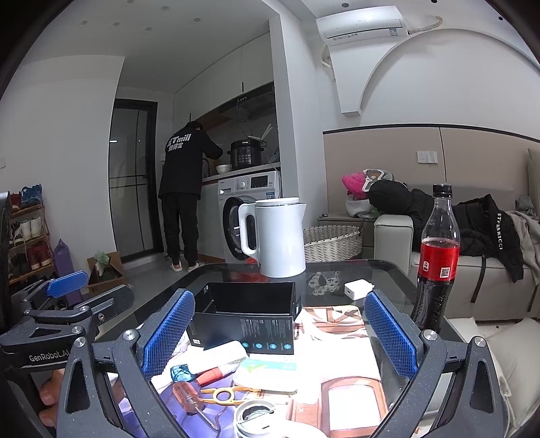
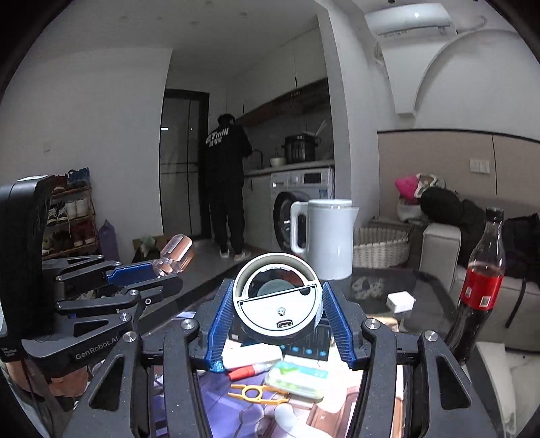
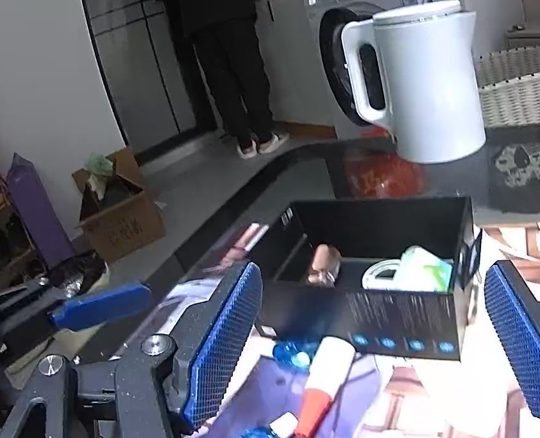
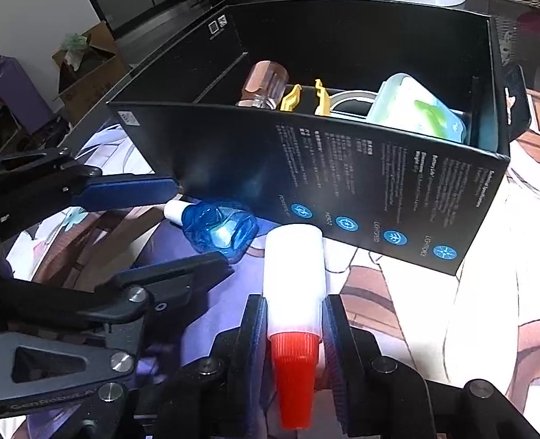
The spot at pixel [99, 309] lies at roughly 99 mm from the camera.
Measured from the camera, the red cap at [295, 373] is 105 mm away.
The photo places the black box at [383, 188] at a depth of 102 mm.
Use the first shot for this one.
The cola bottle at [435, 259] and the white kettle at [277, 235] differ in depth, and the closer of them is the cola bottle.
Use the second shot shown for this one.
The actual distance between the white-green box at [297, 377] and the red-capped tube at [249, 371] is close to 68 mm.
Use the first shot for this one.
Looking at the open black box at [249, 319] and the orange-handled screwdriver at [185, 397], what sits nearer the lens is the orange-handled screwdriver.
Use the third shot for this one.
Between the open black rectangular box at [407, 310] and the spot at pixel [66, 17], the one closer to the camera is the open black rectangular box at [407, 310].
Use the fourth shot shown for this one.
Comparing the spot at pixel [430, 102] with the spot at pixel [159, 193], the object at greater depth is the spot at pixel [159, 193].
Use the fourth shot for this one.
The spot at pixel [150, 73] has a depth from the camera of 160 mm.
